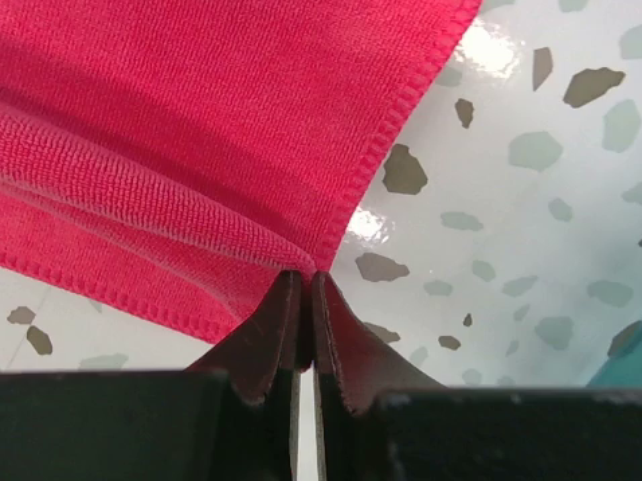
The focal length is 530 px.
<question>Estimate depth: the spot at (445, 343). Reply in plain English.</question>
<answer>The depth is 22.1 cm.</answer>
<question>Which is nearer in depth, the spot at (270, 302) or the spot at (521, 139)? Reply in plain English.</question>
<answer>The spot at (270, 302) is closest.</answer>
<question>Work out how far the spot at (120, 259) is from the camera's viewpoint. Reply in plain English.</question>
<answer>Depth: 16.8 cm.</answer>
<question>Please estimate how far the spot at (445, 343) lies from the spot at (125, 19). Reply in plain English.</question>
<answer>Close to 16.7 cm.</answer>
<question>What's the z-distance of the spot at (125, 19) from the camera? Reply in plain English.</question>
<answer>Roughly 14.7 cm.</answer>
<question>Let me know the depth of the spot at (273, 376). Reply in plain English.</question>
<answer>I'd say 7.7 cm.</answer>
